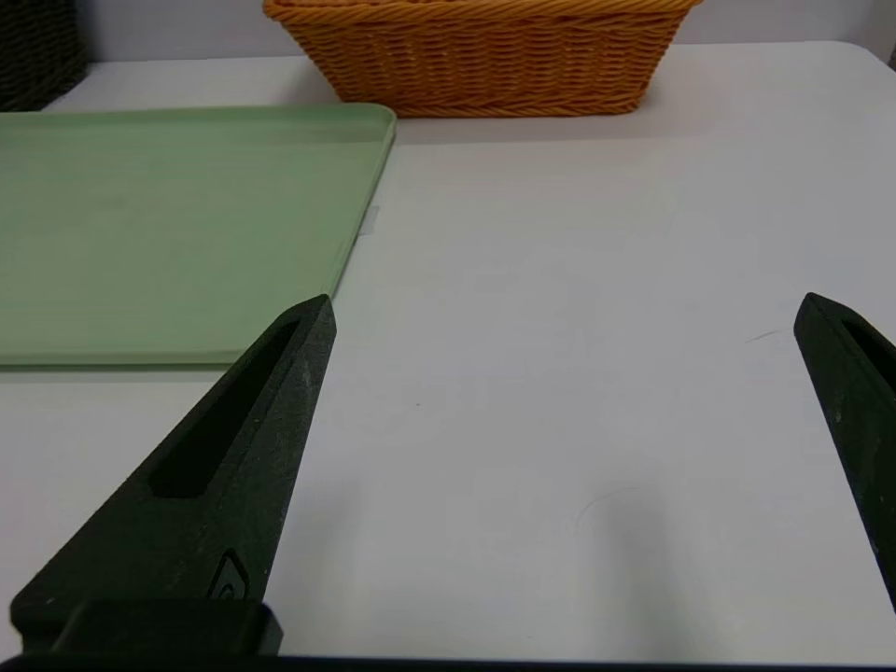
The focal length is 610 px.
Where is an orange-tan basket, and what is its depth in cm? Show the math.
Position in the image: (428, 57)
Edge pixels: (312, 58), (660, 58)
Size in the image = 660 - 312 = 348 px
Real size ≈ 23.9 cm
Distance = focal length × real size / size in the image = 610 × 23.9 / 348 = 41.9 cm
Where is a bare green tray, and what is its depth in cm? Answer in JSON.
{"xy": [126, 231], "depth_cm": 34.7}
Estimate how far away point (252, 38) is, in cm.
57.2
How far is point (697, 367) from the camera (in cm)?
25.8
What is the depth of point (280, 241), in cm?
33.6
